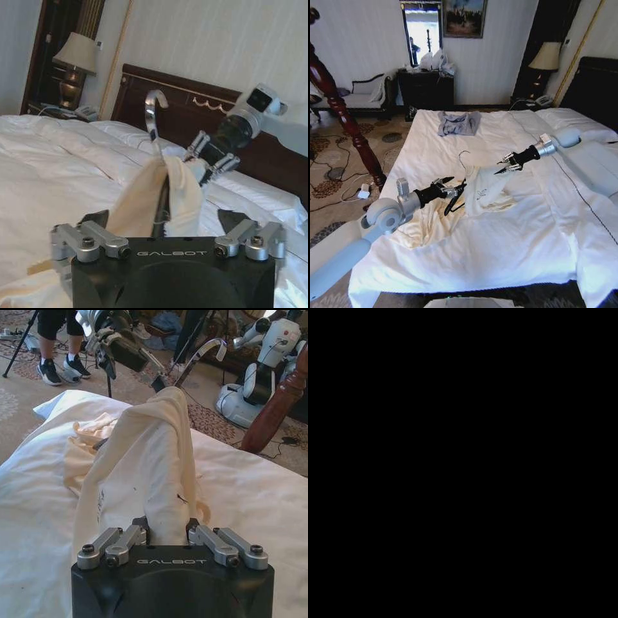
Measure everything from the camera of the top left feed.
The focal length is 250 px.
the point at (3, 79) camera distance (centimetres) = 325
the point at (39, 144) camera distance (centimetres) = 119
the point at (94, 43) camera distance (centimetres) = 251
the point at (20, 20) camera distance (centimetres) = 317
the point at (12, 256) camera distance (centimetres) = 48
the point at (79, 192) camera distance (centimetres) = 83
